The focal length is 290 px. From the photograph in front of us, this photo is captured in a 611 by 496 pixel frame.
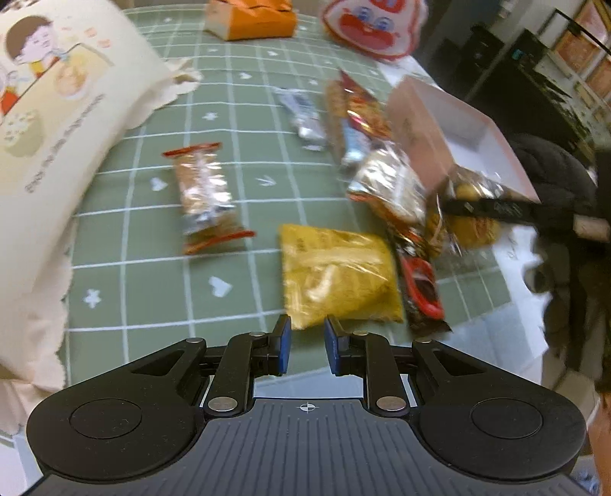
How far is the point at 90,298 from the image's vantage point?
16.2cm

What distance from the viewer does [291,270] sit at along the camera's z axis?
0.645 feet

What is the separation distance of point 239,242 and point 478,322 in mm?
249

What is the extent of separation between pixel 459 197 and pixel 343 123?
144 mm

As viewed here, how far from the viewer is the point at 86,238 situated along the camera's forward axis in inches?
7.02

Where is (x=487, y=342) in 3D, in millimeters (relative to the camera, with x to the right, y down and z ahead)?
(192, 96, 246)

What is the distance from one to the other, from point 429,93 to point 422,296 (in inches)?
12.80

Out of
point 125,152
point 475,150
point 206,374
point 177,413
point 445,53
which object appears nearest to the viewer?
point 177,413

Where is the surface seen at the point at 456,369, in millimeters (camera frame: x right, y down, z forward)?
(46, 36, 73)

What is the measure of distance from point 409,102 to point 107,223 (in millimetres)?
378

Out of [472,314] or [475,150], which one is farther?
[475,150]

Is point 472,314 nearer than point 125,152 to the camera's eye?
No

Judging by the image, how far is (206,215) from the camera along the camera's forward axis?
0.641ft

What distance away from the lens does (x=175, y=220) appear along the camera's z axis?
21.0 cm

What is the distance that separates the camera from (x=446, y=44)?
5.407 ft

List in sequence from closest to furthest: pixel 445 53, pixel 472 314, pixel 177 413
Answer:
pixel 177 413, pixel 472 314, pixel 445 53

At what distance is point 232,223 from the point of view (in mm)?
207

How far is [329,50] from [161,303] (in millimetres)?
532

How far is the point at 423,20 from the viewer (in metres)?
0.427

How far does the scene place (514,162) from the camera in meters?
0.349

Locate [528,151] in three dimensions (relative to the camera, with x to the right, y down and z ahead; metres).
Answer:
(0.606, -0.273, 0.565)

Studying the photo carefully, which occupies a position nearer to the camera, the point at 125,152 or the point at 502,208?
the point at 502,208

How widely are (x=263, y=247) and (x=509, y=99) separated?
2.377 meters
